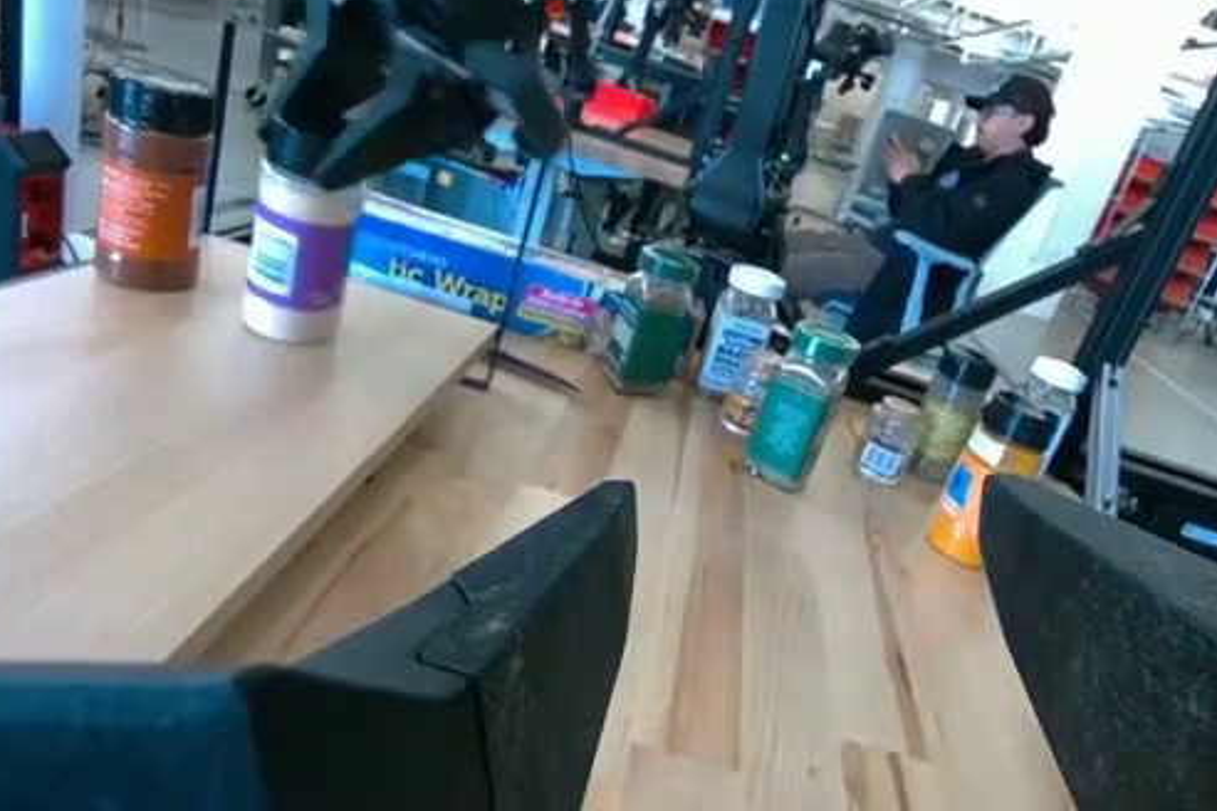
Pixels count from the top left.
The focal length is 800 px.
**Assuming grippers parked at each side edge of the image and the closer one picks things up, will the left gripper pick up the brown jar?**
yes

**Is the brown jar closer to the image's right edge than to its left edge?**
no

